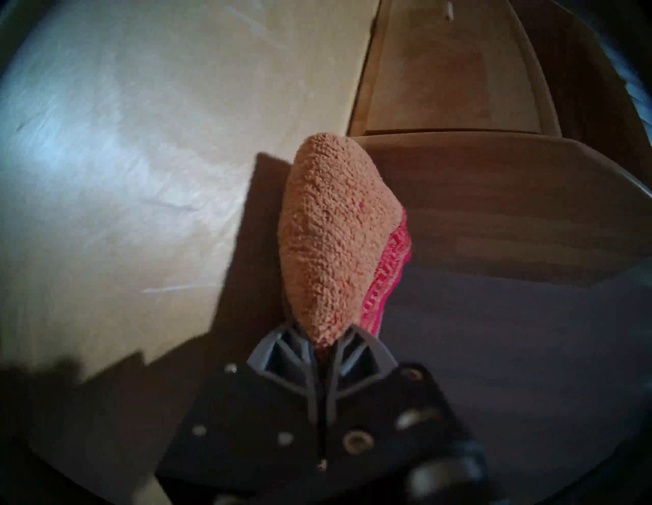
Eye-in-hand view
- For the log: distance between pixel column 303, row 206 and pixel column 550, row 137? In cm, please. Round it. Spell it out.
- twenty centimetres
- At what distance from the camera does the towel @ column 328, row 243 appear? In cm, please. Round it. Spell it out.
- ten centimetres
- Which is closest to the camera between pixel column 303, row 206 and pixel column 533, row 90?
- pixel column 303, row 206
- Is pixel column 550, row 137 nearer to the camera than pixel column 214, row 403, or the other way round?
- pixel column 214, row 403
